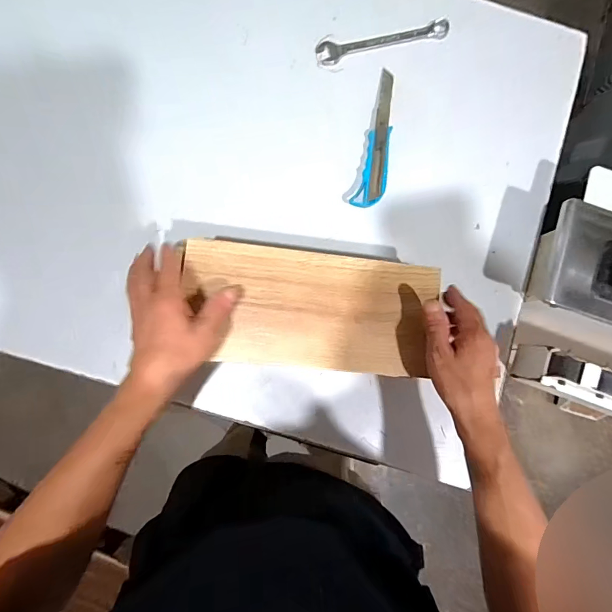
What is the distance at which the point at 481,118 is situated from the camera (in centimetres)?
57.9

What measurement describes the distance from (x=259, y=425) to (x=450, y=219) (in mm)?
402

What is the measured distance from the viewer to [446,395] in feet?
1.273

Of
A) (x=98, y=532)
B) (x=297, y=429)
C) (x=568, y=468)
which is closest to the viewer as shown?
(x=98, y=532)

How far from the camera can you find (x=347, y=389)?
532 millimetres

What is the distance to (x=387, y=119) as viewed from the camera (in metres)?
0.555

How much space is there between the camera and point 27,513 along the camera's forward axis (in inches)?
12.66

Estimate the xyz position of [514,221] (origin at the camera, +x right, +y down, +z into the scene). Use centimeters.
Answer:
(30.5, -12.3, 56.2)

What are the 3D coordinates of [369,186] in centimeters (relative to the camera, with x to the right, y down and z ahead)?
(8.9, -16.7, 53.7)

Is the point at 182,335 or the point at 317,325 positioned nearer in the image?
the point at 182,335

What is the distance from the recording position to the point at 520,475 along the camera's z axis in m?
0.366

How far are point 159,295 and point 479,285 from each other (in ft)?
1.395

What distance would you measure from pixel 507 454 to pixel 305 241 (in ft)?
1.178

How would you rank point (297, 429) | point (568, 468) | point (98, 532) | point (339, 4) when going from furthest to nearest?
1. point (568, 468)
2. point (339, 4)
3. point (297, 429)
4. point (98, 532)

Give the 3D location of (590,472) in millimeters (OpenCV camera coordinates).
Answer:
(1192, 698, 1610)

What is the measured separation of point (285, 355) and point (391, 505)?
1289 millimetres

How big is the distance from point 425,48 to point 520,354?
479 millimetres

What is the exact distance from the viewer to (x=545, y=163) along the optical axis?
0.575m

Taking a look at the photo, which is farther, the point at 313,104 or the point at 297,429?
the point at 313,104

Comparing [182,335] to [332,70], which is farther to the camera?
[332,70]

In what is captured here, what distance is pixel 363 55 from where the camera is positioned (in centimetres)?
56.8

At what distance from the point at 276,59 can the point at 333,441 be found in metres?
0.569

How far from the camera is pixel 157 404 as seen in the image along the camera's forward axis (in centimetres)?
36.0
